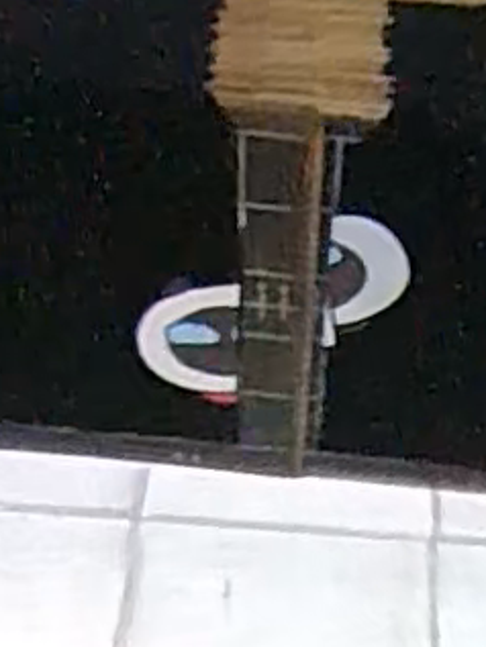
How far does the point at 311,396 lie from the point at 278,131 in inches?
16.72

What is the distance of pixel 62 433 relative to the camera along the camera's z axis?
1.724 metres

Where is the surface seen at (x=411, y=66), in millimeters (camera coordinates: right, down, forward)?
(204, -312, 1404)

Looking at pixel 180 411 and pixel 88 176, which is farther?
pixel 180 411

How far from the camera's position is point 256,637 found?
152.8cm

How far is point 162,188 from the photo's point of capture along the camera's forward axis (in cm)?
146.2

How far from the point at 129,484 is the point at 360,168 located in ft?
1.974

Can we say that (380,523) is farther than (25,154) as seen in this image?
Yes

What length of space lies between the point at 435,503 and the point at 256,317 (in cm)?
36.7

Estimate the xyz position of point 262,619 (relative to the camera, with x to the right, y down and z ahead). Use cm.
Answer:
(2.6, 37.4, 154.1)

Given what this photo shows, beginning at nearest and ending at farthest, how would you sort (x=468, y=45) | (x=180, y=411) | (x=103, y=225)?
1. (x=468, y=45)
2. (x=103, y=225)
3. (x=180, y=411)

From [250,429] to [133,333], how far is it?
0.216 meters

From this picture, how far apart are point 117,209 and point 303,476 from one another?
1.558ft

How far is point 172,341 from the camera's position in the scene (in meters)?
1.605

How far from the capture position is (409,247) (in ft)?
4.791

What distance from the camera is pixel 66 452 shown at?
5.660ft

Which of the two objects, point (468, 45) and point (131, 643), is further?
point (131, 643)

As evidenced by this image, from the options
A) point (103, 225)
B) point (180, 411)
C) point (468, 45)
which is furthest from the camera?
point (180, 411)

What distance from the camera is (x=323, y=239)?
146.5 cm

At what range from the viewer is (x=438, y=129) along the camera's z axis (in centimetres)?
133.3

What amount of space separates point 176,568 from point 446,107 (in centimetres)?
70.1

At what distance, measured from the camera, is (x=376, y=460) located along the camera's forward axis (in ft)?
5.468

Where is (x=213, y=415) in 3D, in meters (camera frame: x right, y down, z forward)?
(-0.041, 0.127, 1.667)
